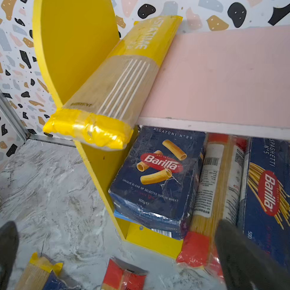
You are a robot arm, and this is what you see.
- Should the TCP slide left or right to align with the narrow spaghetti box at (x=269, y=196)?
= right
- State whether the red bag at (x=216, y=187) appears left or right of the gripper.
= right
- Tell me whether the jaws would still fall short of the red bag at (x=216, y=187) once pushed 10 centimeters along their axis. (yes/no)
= yes
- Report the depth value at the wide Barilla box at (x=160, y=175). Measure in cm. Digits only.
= 38.2
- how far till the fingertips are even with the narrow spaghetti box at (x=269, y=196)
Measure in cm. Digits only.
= 17.6
